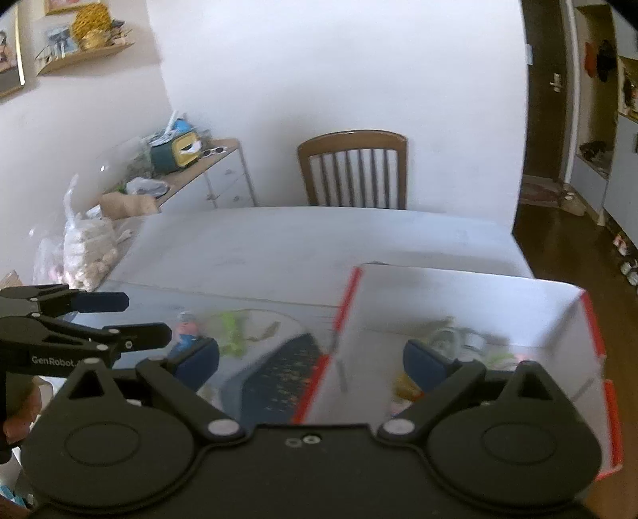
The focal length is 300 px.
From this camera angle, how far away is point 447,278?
29.7cm

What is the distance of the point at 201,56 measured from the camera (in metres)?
1.02

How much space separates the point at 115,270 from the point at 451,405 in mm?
788

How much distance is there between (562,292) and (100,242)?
89.6cm

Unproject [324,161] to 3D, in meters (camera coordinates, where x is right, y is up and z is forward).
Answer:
(0.050, 0.474, 1.196)

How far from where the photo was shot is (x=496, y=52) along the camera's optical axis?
0.71 meters

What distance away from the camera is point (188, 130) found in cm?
110.5

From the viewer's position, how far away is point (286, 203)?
1.45 meters

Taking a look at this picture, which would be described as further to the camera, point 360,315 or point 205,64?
point 205,64

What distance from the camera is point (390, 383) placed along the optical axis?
0.32 metres

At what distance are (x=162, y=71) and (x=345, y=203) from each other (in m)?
1.16

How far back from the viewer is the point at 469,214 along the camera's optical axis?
1.20 meters

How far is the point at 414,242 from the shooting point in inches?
20.39

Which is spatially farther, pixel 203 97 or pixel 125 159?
pixel 203 97

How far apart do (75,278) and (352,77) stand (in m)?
1.14

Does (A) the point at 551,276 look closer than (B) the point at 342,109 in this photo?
No

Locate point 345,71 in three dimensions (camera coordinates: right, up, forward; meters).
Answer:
(0.127, 0.786, 0.959)
